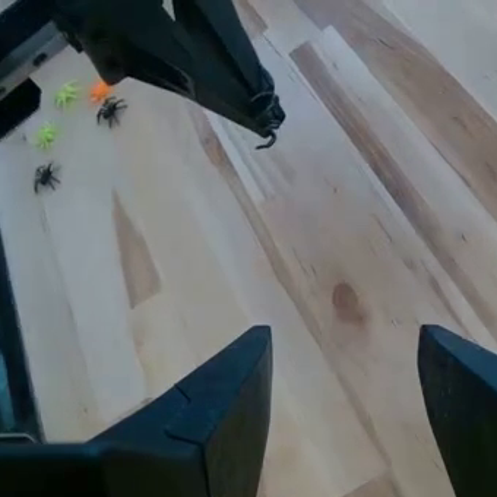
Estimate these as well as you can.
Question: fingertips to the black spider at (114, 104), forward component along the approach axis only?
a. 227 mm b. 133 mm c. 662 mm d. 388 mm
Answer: d

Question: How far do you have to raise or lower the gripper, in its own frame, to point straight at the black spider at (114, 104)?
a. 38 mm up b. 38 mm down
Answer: a

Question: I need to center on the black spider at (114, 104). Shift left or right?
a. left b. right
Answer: a

